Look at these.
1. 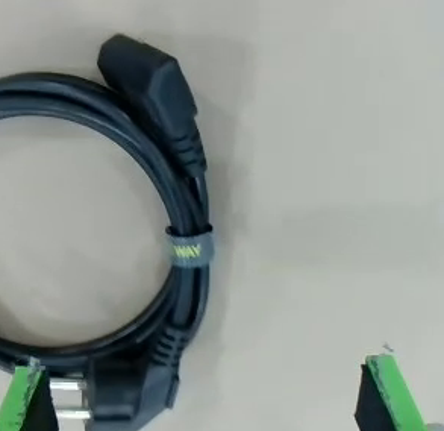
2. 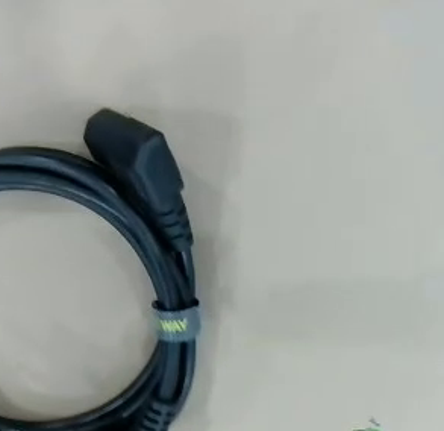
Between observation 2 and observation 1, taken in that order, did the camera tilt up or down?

Down

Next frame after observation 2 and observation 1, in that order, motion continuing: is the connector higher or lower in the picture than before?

Higher

